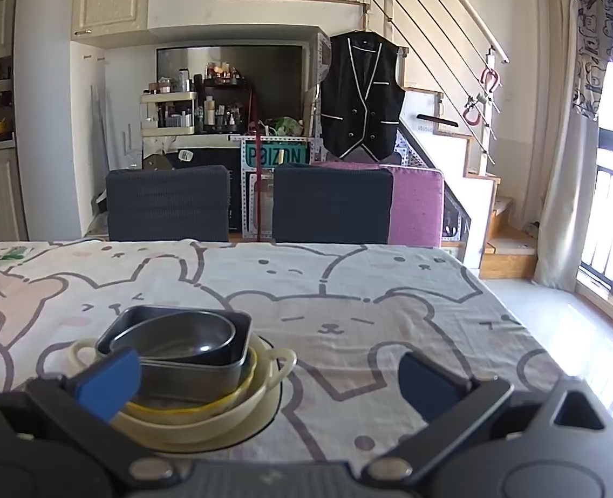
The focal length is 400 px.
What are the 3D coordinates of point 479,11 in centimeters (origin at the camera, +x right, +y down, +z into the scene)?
(133.5, -177.3, 243.0)

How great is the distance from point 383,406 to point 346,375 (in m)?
0.066

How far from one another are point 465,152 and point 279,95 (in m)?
1.264

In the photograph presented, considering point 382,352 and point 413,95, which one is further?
point 413,95

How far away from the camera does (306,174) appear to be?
1245 mm

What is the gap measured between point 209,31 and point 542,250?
2643 millimetres

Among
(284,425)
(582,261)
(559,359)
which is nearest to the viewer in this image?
(284,425)

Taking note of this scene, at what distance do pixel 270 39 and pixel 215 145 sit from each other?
2.731 ft

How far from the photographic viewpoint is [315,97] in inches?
86.38

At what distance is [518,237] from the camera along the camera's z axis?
2823 mm

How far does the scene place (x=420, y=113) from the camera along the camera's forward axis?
2178 mm

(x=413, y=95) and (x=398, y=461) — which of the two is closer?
(x=398, y=461)

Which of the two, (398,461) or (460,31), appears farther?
(460,31)

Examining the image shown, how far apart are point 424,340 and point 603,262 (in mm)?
2691

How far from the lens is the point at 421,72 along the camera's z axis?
211.3cm

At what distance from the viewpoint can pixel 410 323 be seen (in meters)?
0.572

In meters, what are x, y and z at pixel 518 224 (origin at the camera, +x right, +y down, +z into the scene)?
(1.740, -0.207, 2.963)

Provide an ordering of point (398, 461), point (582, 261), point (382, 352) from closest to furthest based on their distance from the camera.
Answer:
1. point (398, 461)
2. point (382, 352)
3. point (582, 261)

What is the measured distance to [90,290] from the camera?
0.609 metres

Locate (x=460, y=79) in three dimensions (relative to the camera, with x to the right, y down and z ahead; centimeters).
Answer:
(94.1, -101.8, 214.9)

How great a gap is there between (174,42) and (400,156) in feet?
5.237

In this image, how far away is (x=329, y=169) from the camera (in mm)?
1237

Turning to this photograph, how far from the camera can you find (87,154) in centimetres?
225.7
